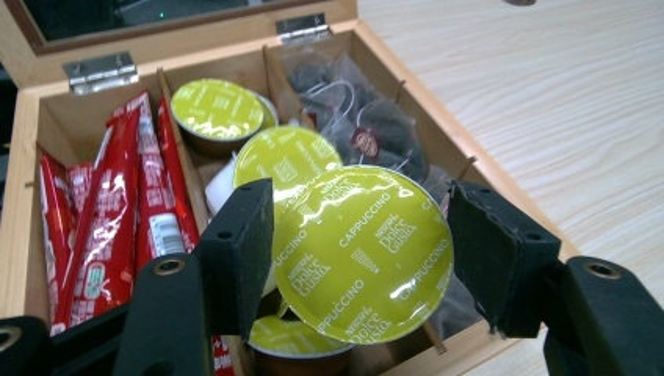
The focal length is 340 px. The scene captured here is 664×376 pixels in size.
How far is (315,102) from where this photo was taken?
0.713ft

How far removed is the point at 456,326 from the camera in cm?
15.2

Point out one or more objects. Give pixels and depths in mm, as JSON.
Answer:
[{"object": "green-lidded coffee capsule", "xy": [360, 249], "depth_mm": 84}]

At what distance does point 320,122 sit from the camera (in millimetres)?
208

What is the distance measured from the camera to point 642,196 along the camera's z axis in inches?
10.28

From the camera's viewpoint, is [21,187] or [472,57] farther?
[472,57]

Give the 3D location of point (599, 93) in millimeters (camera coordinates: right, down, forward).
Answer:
(266, -95, 336)

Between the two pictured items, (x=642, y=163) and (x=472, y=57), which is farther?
(x=472, y=57)

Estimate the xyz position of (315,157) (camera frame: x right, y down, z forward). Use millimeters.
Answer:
(-8, -15, 165)

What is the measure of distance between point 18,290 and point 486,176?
8.32 inches

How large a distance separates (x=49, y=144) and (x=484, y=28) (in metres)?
0.435

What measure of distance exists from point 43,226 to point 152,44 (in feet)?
0.425

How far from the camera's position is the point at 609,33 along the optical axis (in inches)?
15.92

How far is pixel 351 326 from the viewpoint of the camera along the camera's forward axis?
0.078 metres

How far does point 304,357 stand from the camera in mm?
133

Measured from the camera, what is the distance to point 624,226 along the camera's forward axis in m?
0.245

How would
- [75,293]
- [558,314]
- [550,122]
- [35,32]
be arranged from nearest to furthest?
[558,314]
[75,293]
[35,32]
[550,122]

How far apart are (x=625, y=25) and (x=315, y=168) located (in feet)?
1.601
